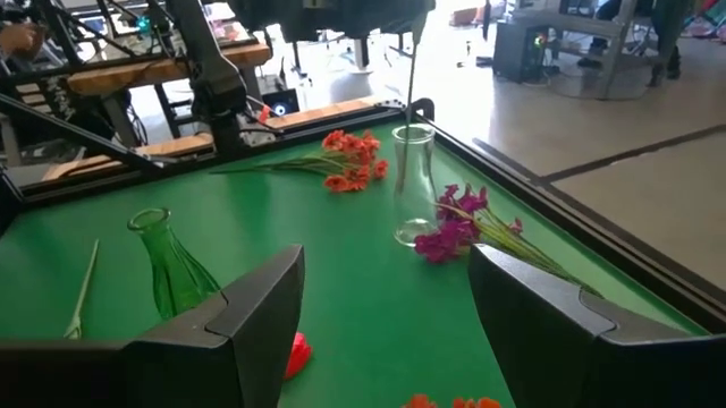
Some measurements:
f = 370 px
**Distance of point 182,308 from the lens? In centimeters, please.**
~37.6 centimeters.

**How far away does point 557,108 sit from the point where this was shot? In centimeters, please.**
~285.8 centimeters.

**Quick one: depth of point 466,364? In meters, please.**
~0.322 meters.

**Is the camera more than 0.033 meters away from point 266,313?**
Yes.

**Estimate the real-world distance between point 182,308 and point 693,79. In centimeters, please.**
~417.9 centimeters.

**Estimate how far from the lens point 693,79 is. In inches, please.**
~120.6 inches.

